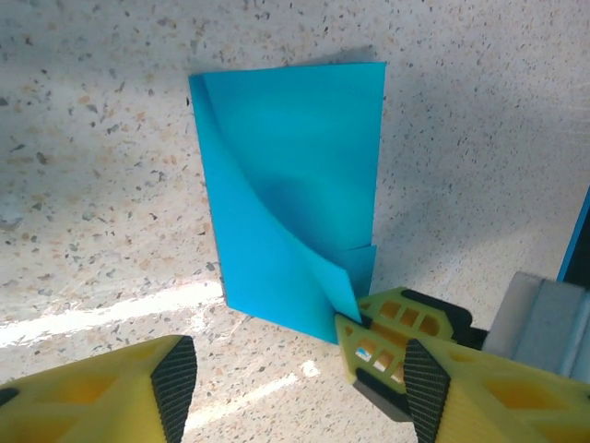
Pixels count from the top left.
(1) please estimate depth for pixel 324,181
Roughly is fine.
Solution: It's 7 in away.
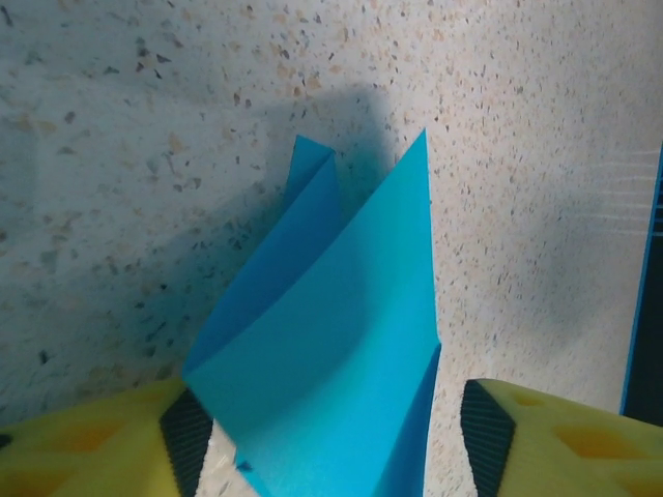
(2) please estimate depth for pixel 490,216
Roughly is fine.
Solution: It's 8 in away.
